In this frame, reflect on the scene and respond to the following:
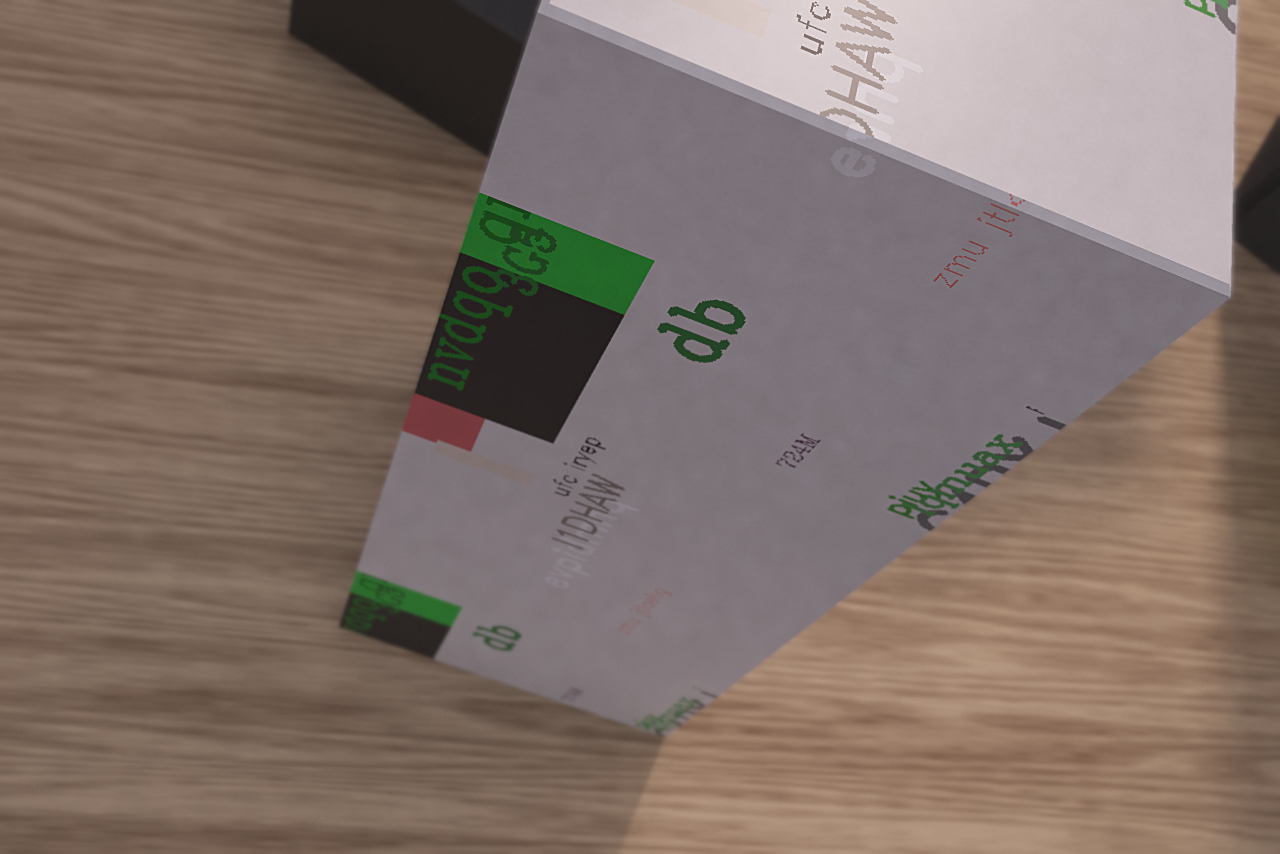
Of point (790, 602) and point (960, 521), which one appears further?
point (960, 521)

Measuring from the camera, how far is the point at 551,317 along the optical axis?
16.8 centimetres

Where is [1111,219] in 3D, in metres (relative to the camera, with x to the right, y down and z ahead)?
(0.047, -0.021, 0.135)

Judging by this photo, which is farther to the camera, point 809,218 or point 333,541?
point 333,541

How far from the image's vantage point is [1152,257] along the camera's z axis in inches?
5.32

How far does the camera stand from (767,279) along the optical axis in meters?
0.152

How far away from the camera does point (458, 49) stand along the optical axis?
1.061 ft

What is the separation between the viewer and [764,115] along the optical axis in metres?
0.131

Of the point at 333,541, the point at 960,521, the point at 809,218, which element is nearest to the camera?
the point at 809,218

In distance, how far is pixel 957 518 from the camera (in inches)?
13.54

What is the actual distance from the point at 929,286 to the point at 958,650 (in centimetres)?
19.9

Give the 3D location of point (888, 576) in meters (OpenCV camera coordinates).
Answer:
(0.060, 0.036, 0.331)

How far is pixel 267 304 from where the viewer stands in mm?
314

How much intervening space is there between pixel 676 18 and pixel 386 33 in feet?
0.717

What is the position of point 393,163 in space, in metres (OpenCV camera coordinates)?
(-0.062, -0.066, 0.341)

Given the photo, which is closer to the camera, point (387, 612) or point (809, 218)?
point (809, 218)

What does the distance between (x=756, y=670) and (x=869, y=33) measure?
197mm

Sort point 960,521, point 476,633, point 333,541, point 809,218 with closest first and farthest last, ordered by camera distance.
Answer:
point 809,218
point 476,633
point 333,541
point 960,521

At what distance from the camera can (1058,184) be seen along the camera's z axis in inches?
5.32

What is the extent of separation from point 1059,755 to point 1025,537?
0.055 m

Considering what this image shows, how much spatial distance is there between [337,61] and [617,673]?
177 millimetres

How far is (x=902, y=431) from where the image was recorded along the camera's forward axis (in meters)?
0.171

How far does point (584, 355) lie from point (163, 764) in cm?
14.5
